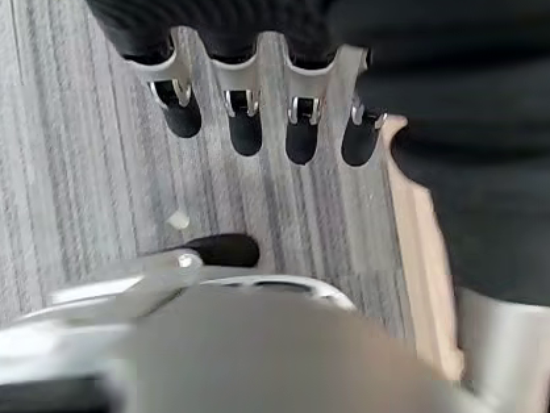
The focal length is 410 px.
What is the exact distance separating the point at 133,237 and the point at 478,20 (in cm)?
56.6

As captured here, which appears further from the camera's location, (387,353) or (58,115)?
(58,115)

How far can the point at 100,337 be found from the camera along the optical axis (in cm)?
12.6

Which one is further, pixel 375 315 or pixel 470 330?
pixel 375 315

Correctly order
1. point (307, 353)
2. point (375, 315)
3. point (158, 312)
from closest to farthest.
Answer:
point (307, 353)
point (158, 312)
point (375, 315)

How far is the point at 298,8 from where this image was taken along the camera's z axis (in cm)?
7.8

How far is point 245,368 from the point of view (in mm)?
96

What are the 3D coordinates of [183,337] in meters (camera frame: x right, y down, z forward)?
(-0.026, 0.038, 0.115)

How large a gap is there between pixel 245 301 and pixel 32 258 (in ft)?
1.68

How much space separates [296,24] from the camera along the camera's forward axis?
0.09 m

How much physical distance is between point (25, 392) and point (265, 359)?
0.211 feet

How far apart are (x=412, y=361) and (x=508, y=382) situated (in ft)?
0.10

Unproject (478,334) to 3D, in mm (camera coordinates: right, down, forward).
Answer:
(35, 22, 69)

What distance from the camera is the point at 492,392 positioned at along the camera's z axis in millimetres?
72

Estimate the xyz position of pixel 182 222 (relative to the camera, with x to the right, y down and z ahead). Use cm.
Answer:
(-13.2, 2.4, 58.4)

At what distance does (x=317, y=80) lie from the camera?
0.496ft

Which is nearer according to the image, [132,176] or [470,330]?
[470,330]

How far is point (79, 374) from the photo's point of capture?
0.354ft

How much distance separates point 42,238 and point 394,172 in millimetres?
515

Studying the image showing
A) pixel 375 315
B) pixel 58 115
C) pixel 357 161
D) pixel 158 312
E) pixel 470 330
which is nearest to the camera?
pixel 470 330

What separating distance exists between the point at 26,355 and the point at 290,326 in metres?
0.10

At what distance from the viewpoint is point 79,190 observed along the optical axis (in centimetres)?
56.3

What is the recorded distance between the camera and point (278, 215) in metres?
0.61
